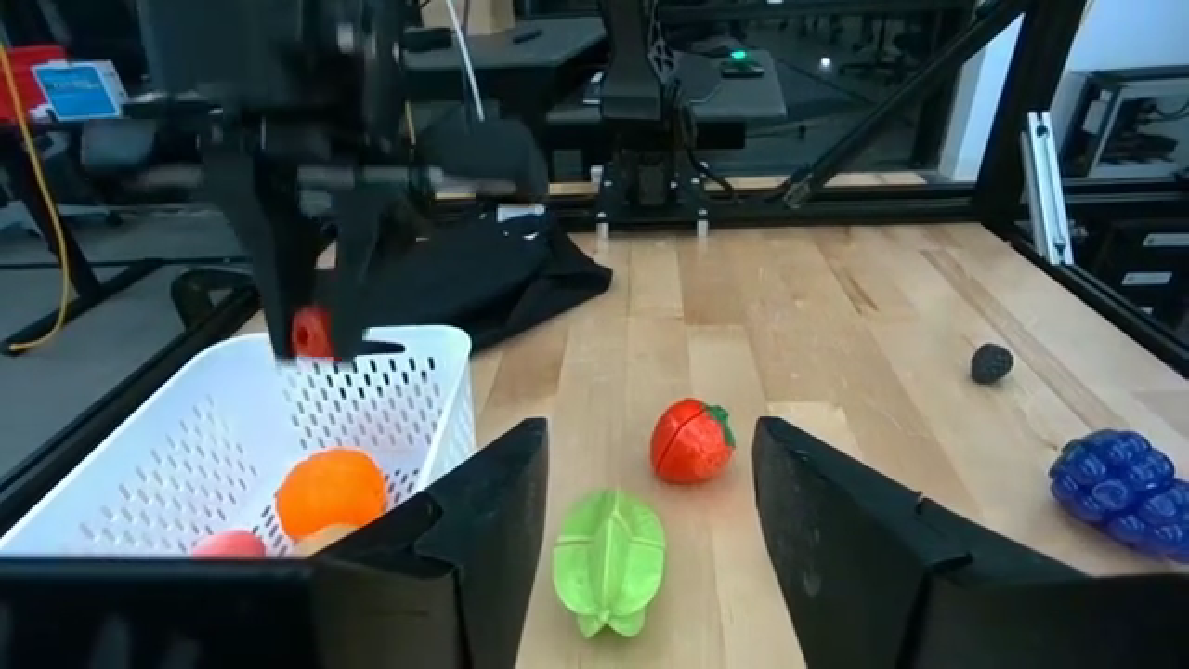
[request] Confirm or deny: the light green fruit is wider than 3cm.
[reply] Yes
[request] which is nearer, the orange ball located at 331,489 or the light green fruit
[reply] The light green fruit, I think.
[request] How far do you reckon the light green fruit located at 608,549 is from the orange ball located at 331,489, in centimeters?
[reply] ~14.2cm
